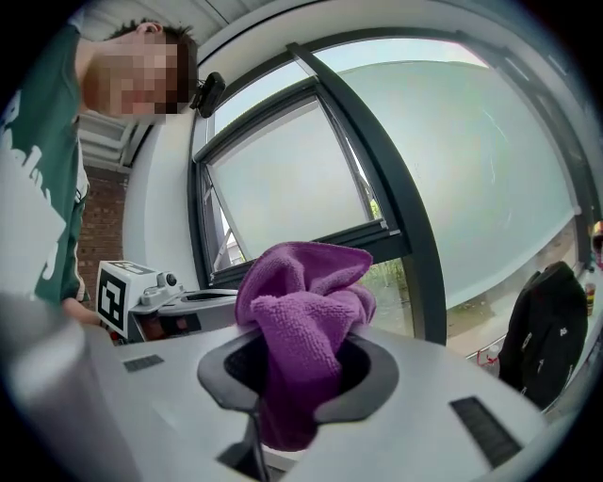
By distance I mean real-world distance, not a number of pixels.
The distance separating the point at (399, 199) and the point at (377, 281) is roughly 30.1cm.
Measured from the camera, the farther of the point at (269, 165) and the point at (399, 199) is the point at (269, 165).
The point at (263, 175) appears at a camera distance of 71.4cm.
The point at (377, 281) is at a depth of 48.4cm.
The point at (222, 180) has a depth from the camera of 81.7cm.
Between the point at (387, 121) and the point at (292, 127), the object deeper in the scene is the point at (292, 127).
